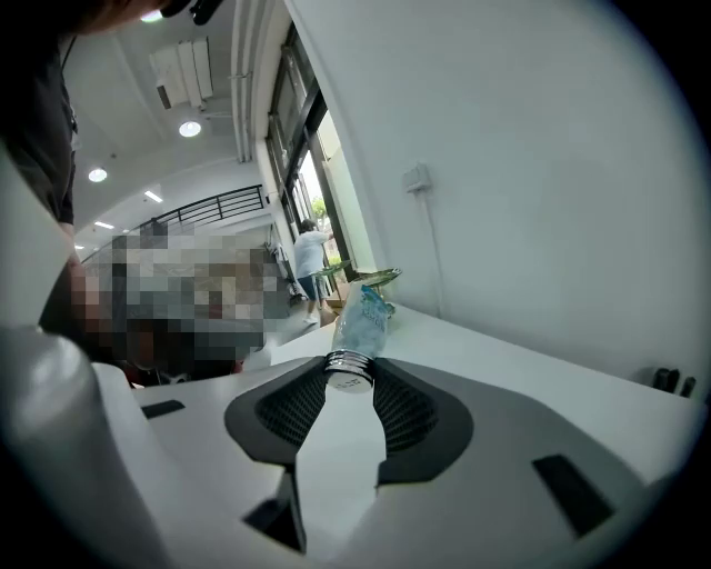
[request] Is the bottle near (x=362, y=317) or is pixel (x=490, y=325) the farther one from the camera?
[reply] pixel (x=490, y=325)
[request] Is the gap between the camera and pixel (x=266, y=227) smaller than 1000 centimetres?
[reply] yes
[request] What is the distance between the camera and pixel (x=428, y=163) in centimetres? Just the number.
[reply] 46.9
